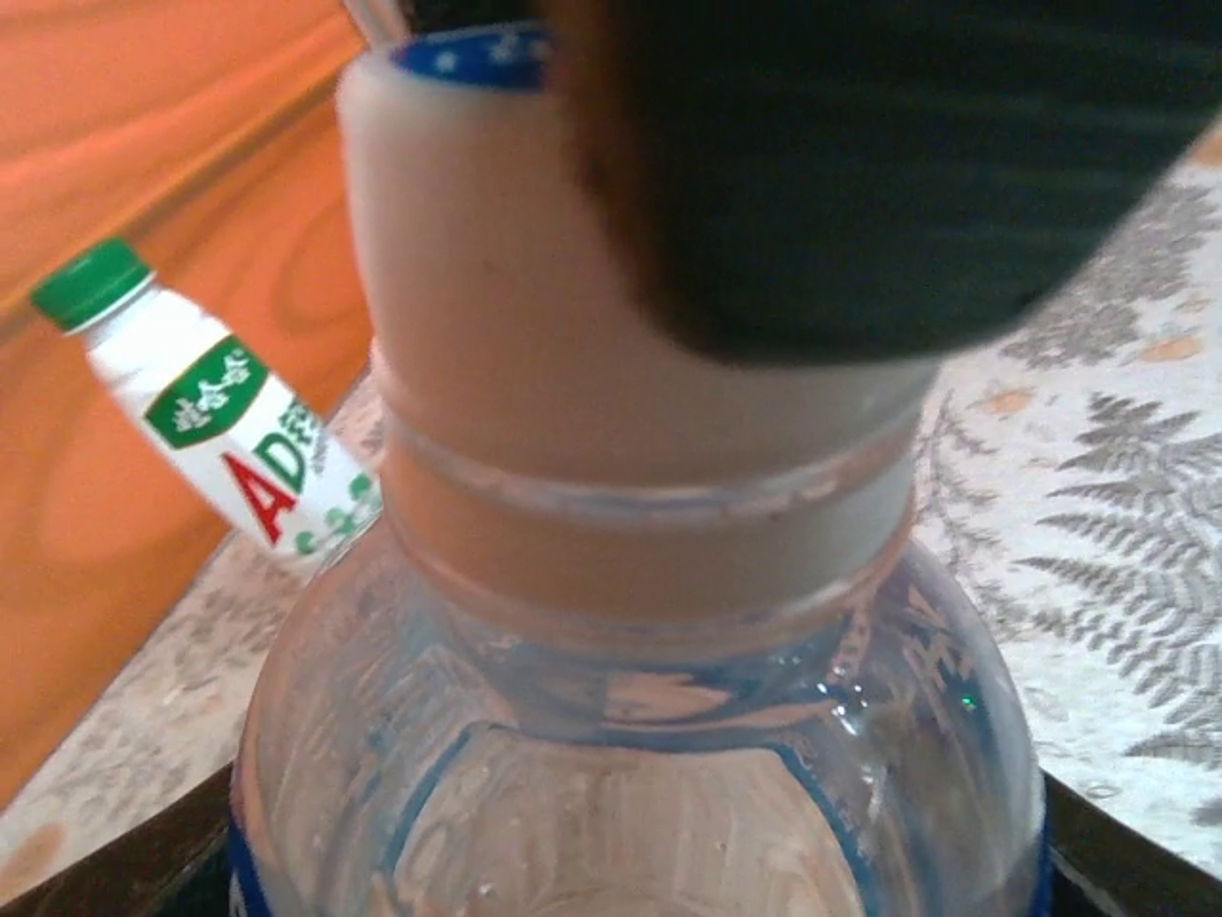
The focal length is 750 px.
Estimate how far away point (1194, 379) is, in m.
0.263
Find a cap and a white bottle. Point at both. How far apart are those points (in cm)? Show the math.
Cap: at (107, 272), depth ≈ 27.5 cm
White bottle: at (260, 457), depth ≈ 31.1 cm
Difference in the image plane ≈ 8.0 cm
Depth difference = 31.1 − 27.5 = 3.6 cm
Straight-line distance = √(difference in the image plane² + depth difference²) = √(8.0² + 3.6²) = 8.8 cm
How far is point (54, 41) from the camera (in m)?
0.487
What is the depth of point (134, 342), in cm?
28.1
